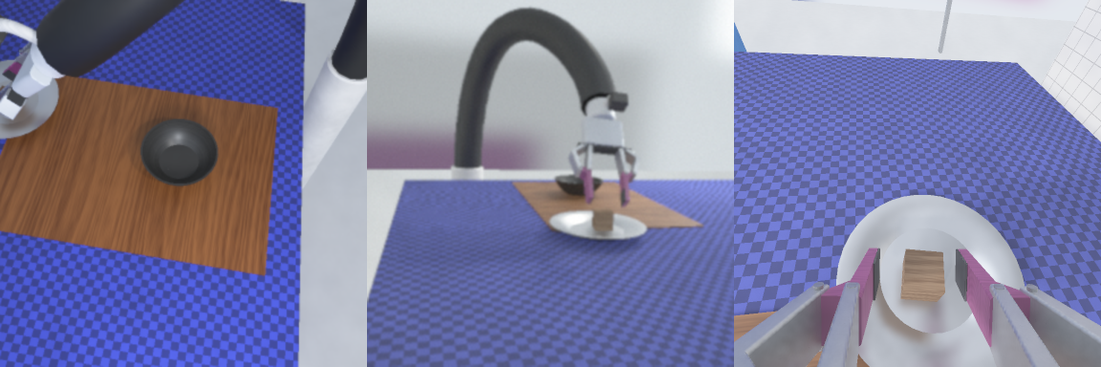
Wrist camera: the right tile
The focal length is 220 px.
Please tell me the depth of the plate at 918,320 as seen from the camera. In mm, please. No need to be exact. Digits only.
173
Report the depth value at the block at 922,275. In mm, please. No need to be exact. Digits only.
166
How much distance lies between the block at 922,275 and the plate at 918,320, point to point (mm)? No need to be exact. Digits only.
39
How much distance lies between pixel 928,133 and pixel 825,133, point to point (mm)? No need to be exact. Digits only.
153
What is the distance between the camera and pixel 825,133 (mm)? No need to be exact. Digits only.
310
